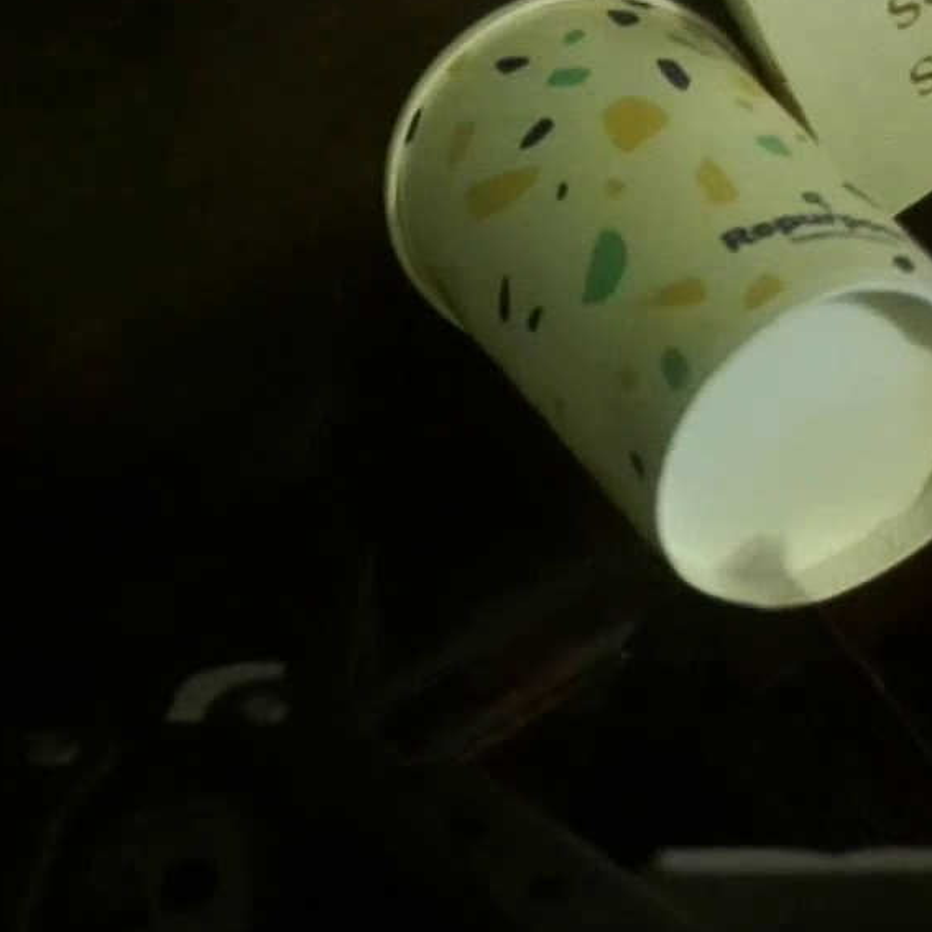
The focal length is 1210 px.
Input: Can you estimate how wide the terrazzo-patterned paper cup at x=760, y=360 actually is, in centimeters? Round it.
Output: 6cm, roughly.
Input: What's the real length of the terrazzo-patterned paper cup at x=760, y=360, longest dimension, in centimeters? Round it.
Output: 13cm end to end.
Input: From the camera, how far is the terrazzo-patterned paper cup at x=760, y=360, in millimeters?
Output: The depth is 174mm.
